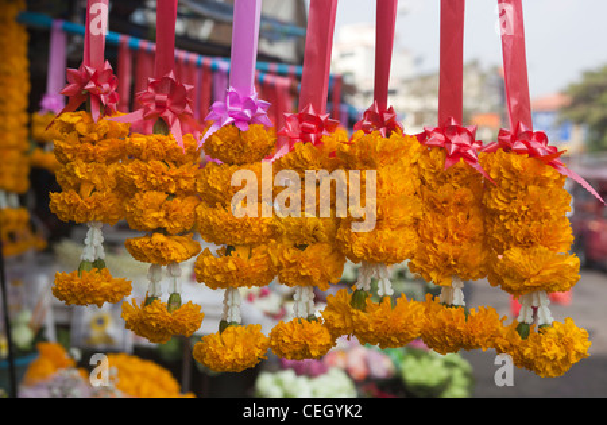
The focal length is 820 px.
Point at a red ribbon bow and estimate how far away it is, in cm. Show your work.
Pixel: (165, 105)
Opposite edges: (112, 118), (192, 108)
Apparent size = sqrt((192 - 112)^2 + (118 - 108)^2) = 81 px
Real size ≈ 6.7 cm
Distance from the camera = focal length * real size / apparent size = 820 * 6.7 / 81 = 67.8 cm
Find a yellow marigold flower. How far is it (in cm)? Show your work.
Pixel: (534, 271)
Opposite edges: (490, 271), (579, 270)
Apparent size = sqrt((579 - 490)^2 + (271 - 270)^2) = 89 px
Real size ≈ 6.8 cm
Distance from the camera = focal length * real size / apparent size = 820 * 6.8 / 89 = 62.7 cm
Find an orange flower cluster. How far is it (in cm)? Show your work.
Pixel: (236, 243)
Opposite edges: (231, 370), (234, 127)
Apparent size = sqrt((234 - 231)^2 + (370 - 127)^2) = 243 px
Real size ≈ 19.5 cm
Distance from the camera = focal length * real size / apparent size = 820 * 19.5 / 243 = 65.8 cm
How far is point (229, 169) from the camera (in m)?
0.659
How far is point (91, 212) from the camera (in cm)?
68.1
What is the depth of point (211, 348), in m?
0.657
